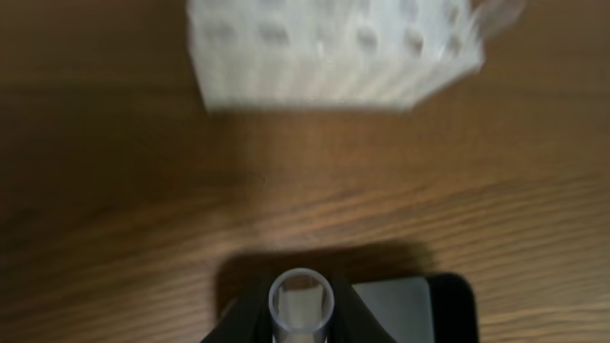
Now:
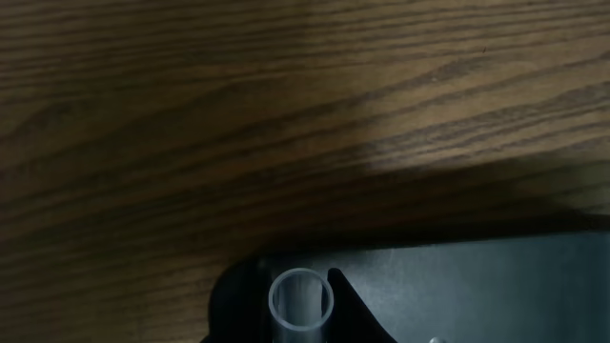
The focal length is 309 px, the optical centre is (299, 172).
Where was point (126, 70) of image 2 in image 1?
[157, 186]
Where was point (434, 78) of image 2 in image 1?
[335, 198]
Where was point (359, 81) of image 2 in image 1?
[296, 198]
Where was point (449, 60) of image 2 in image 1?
[343, 189]
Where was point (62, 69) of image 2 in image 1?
[113, 183]
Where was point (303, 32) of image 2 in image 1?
[266, 170]
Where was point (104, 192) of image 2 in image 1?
[131, 264]
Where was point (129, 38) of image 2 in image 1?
[161, 167]
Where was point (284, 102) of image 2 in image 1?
[254, 209]
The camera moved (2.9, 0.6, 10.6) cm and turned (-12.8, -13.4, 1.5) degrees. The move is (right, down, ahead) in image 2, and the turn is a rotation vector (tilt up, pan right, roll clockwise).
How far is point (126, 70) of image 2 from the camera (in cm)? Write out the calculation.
Same point in image 1: (157, 186)
Lens distortion: small
Corrected for the turn = (157, 186) rotated by (12.8, 13.4, -1.5) degrees = (236, 120)
Disparity in x = 236 - 126 = 110 px
Pixels from centre = 236 - 299 = -63 px
Depth = (focal length * move right - pixels from centre * move ahead) / disparity = (309 * 2.9 - (-63) * 10.6) / 110 = (896.1 - (-667.8)) / 110 = 1563.9 / 110 = 14.2 cm
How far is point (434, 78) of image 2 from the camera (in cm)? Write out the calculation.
Same point in image 1: (335, 198)
Lens distortion: small
Corrected for the turn = (335, 198) rotated by (12.8, 13.4, -1.5) degrees = (412, 126)
Disparity in y = 126 - 78 = 48 px
Pixels from centre = 126 - 172 = -46 px
Depth = (focal length * move down - pixels from centre * move ahead) / disparity = (309 * 0.6 - (-46) * 10.6) / 48 = (185.4 - (-487.6)) / 48 = 673 / 48 = 14.0 cm
